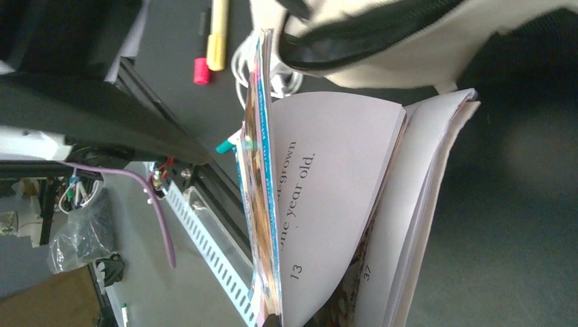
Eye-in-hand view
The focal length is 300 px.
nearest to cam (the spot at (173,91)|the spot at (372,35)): The spot at (372,35).
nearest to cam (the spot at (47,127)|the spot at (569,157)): The spot at (47,127).
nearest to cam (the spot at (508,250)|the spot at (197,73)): The spot at (508,250).
